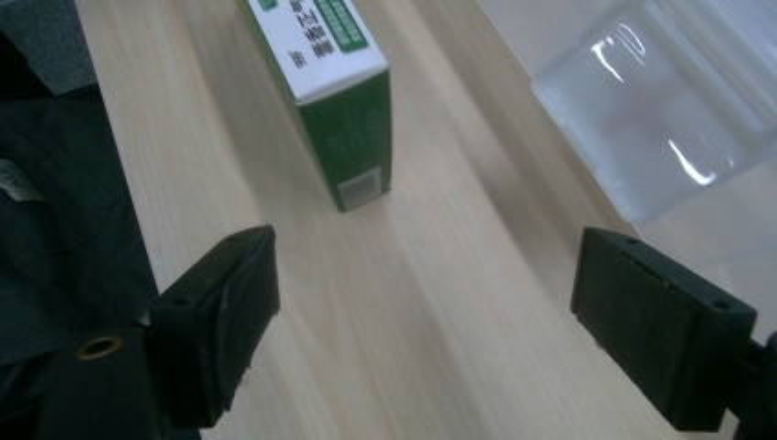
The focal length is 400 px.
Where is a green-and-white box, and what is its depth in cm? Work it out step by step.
Position in the image: (330, 59)
Endpoints: (295, 105), (385, 63)
Apparent span = √((385 − 295)² + (105 − 63)²) = 99 px
Actual span ≈ 2.7 cm
Depth = focal length × actual span ÷ apparent span = 400 × 2.7 ÷ 99 = 10.9 cm
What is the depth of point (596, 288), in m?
0.091
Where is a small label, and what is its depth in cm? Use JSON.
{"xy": [21, 193], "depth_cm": 24.3}
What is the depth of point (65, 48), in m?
0.889
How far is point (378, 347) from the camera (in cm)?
17.1
